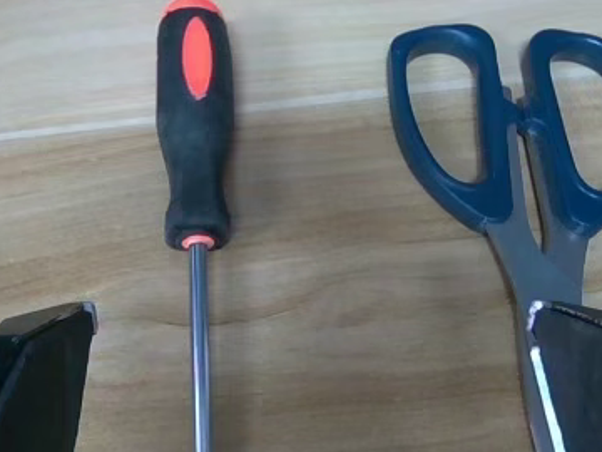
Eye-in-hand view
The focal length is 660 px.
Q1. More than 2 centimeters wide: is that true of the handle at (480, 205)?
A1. yes

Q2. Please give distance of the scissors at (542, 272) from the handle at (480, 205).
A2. 2.5 centimeters

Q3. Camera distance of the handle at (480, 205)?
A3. 18.5 centimeters

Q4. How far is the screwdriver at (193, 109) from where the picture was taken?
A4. 18.4 centimeters

